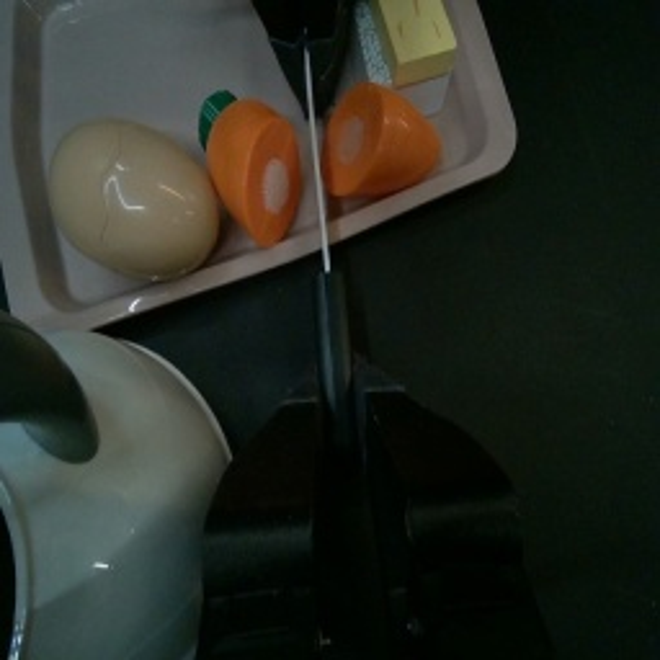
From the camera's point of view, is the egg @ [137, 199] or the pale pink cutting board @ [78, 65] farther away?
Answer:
the pale pink cutting board
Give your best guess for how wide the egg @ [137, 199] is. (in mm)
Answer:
60 mm
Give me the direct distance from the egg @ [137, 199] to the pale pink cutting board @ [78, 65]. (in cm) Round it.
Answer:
10 cm
